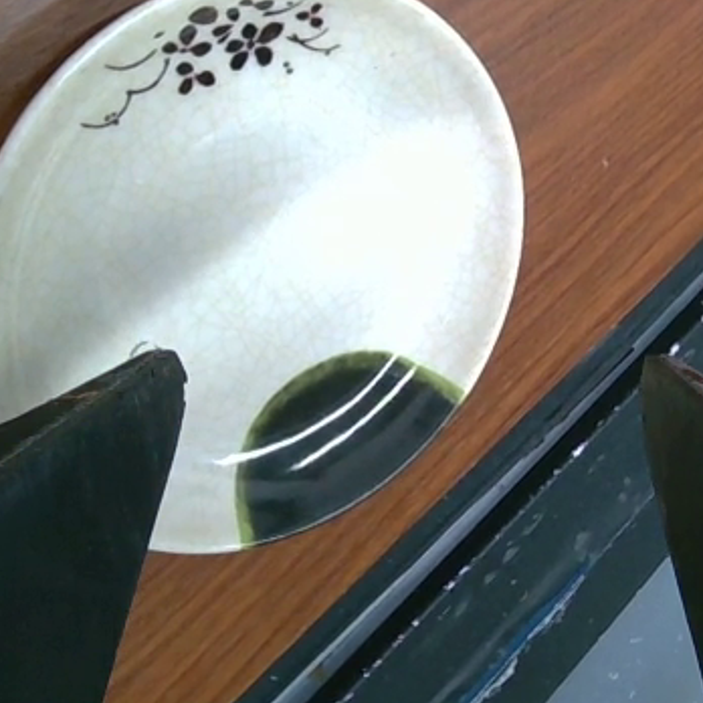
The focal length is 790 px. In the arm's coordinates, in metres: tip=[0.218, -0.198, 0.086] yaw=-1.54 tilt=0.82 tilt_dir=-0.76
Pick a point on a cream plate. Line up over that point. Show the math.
Cream plate: pixel (263, 182)
Spot straight below the gripper: (256, 271)
Error right in the image ≈ 0.005 m
Error up in the image ≈ 0.023 m
Image right, in the arm's axes = (cos(yaw), sin(yaw)) = (cos(-1.54), sin(-1.54)) = (0.031, -1.000)
Image up, in the arm's axes = (-sin(yaw), cos(yaw)) = (1.000, 0.031)
Move = error right × image right + error up × image up = 0.005 × (0.031, -1.000) + 0.023 × (1.000, 0.031) = (0.023, -0.004) m
Target = tip + move = (0.218, -0.198) + (0.023, -0.004) = (0.241, -0.202) m
Length of the move = √(0.023² + (-0.004)²) = 0.023 m
Already lined up (within 0.02 m)? 0.023 ≥ 0.02, so no
